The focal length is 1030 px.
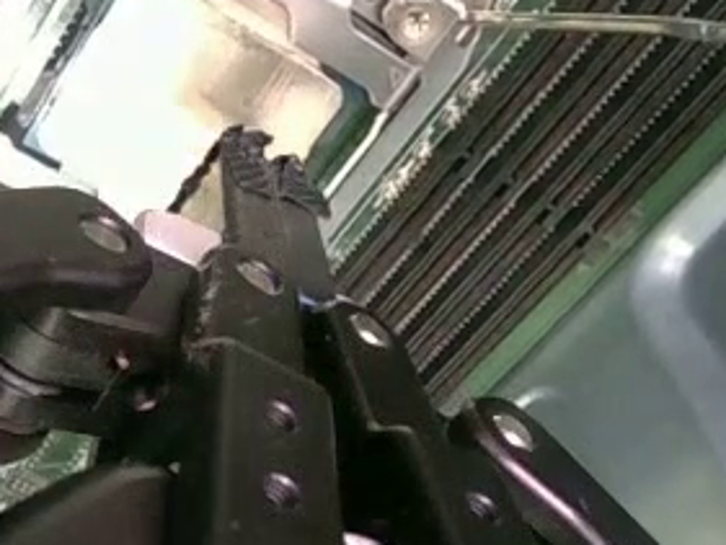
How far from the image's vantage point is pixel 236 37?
17.1cm

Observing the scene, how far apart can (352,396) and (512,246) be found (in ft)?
0.336

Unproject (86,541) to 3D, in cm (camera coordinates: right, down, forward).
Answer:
(-2.0, 2.0, 7.4)

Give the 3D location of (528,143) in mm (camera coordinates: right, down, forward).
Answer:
(29, -24, 196)

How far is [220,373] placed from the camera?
0.094m

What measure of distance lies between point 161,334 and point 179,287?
11 millimetres

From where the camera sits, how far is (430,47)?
0.180 meters

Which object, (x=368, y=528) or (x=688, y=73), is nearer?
(x=368, y=528)

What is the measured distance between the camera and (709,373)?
189 millimetres

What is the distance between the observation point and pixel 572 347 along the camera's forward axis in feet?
0.713

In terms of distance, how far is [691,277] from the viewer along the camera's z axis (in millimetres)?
206

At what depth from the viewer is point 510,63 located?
18.8 cm

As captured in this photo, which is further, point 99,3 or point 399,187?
point 399,187

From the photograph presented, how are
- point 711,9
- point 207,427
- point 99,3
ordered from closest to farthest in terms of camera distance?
point 207,427 < point 99,3 < point 711,9

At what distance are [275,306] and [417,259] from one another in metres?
0.086

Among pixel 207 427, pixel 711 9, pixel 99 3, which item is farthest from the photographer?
pixel 711 9

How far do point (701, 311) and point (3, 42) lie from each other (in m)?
0.134

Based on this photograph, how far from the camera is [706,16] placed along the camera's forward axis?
0.616 feet

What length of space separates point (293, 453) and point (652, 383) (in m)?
0.122

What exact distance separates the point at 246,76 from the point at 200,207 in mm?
32

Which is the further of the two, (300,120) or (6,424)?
(300,120)

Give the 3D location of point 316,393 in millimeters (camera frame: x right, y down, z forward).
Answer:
(-5, 12, 101)

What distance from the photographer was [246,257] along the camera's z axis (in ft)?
0.424
